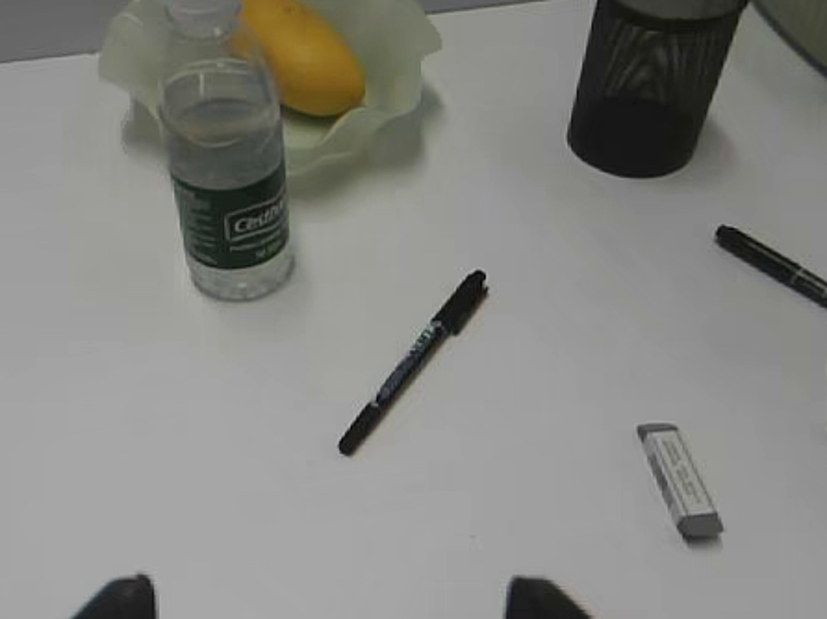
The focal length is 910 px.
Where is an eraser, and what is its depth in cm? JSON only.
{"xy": [681, 482], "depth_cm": 41.0}
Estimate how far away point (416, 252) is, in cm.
52.8
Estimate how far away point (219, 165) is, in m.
0.44
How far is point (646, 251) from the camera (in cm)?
52.4
